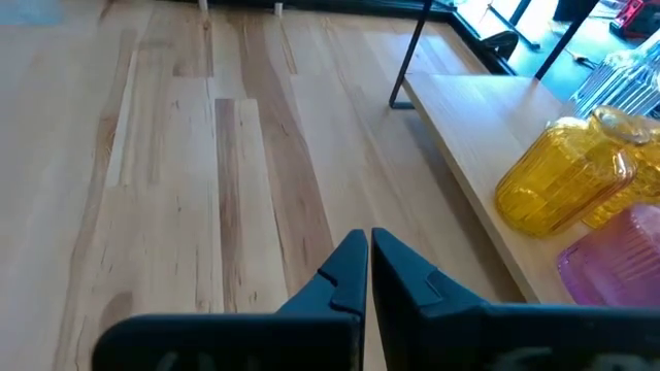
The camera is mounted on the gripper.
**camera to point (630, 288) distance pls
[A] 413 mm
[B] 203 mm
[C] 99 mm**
B

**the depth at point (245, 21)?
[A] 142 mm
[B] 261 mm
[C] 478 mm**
C

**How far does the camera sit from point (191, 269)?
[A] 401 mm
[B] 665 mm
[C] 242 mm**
C

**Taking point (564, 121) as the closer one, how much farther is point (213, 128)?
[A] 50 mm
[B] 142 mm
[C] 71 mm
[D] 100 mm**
D

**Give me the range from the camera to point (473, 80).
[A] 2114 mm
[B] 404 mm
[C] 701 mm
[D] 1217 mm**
B

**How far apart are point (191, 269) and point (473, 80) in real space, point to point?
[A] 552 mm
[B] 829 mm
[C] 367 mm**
C

